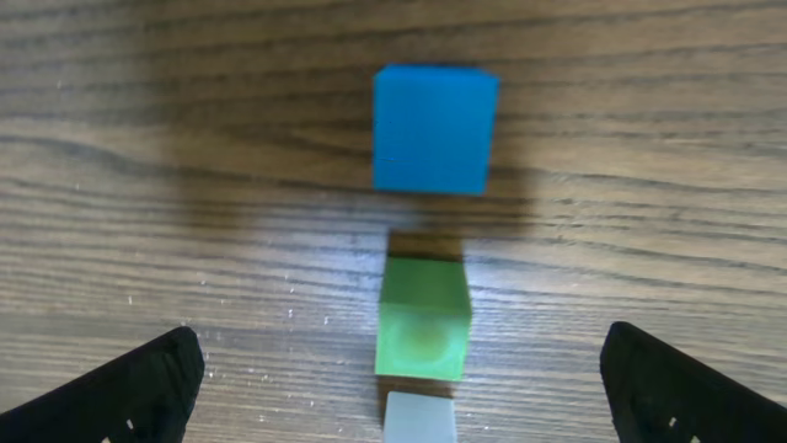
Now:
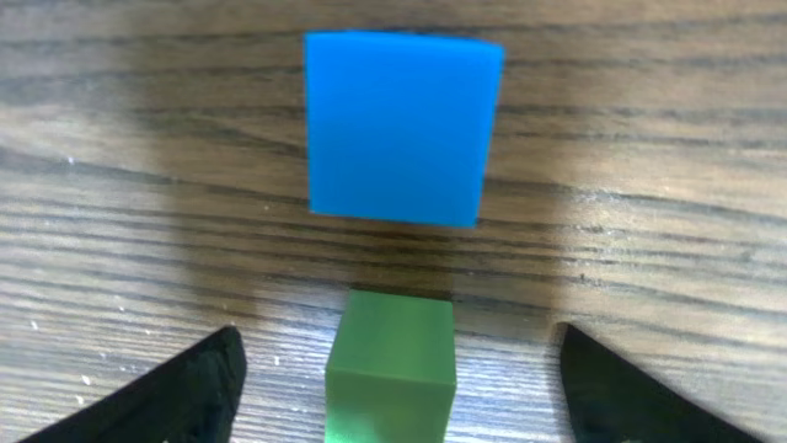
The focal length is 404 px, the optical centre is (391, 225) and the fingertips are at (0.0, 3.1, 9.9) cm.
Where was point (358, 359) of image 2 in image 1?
[402, 299]
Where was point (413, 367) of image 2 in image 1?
[442, 302]
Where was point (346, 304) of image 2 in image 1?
[384, 269]
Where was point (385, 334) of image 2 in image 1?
[418, 283]
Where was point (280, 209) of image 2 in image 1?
[335, 196]
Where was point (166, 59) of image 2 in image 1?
[257, 90]
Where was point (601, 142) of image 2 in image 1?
[566, 137]
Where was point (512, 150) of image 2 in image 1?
[502, 145]
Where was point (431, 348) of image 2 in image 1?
[452, 293]
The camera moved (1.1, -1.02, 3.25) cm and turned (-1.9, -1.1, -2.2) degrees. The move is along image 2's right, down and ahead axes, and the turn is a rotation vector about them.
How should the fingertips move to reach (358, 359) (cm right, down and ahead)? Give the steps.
In image 1: (402, 299)
Lens distortion: small
Corrected for the turn = (402, 299) rotated by (1.9, 1.1, 2.2) degrees = (407, 286)
Disparity in y = 286 − 359 = -73 px
Pixels from centre = 286 − 225 = 61 px
Depth = (focal length × move down − pixels from centre × move ahead) ÷ disparity = (404 × (-1.02) − 61 × 3.25) ÷ (-73) = (-412.08 − 198.25) ÷ (-73) = -610.33 ÷ (-73) = 8.4 cm
Right of the camera = (x − centre x) × depth ÷ focal length = (358 − 391) × 8.4 ÷ 404 = -0.7 cm
Down from the camera = (y − centre y) × depth ÷ focal length = (359 − 225) × 8.4 ÷ 404 = 2.8 cm
Offset = (right, down, depth) − fingertips = (-0.7, 2.8, 8.4) − (0.0, 3.1, 9.9) = (-0.7, -0.3, -1.5) cm
Between the fingers? yes
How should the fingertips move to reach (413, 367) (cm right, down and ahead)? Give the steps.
In image 1: (442, 302)
Lens distortion: small
Corrected for the turn = (442, 302) rotated by (1.9, 1.1, 2.2) degrees = (447, 290)
Disparity in y = 290 − 367 = -77 px
Pixels from centre = 290 − 225 = 65 px
Depth = (focal length × move down − pixels from centre × move ahead) ÷ disparity = (404 × (-1.02) − 65 × 3.25) ÷ (-77) = (-412.08 − 211.25) ÷ (-77) = -623.33 ÷ (-77) = 8.1 cm
Right of the camera = (x − centre x) × depth ÷ focal length = (413 − 391) × 8.1 ÷ 404 = 0.4 cm
Down from the camera = (y − centre y) × depth ÷ focal length = (367 − 225) × 8.1 ÷ 404 = 2.8 cm
Offset = (right, down, depth) − fingertips = (0.4, 2.8, 8.1) − (0.0, 3.1, 9.9) = (0.4, -0.3, -1.8) cm
Between the fingers? maybe
